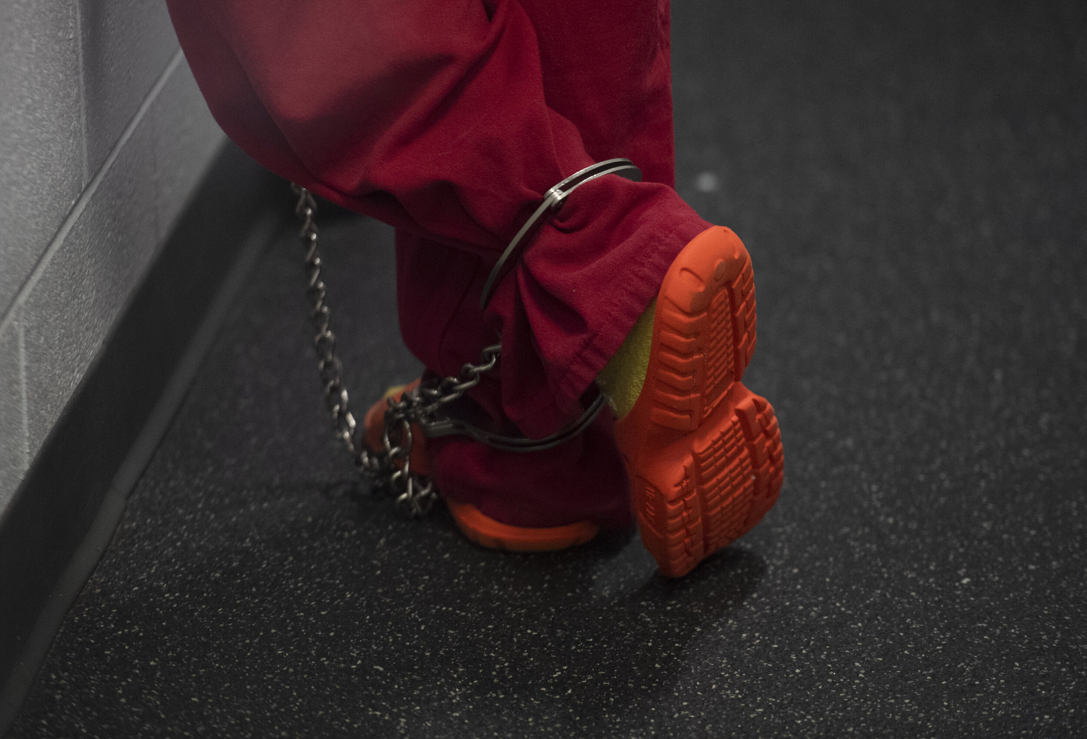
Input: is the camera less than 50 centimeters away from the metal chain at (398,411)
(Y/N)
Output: N
